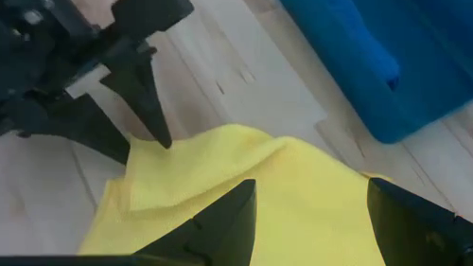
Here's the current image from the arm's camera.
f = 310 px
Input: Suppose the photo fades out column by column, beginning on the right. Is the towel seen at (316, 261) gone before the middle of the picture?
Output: yes
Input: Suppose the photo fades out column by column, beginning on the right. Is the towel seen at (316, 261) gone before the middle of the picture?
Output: yes
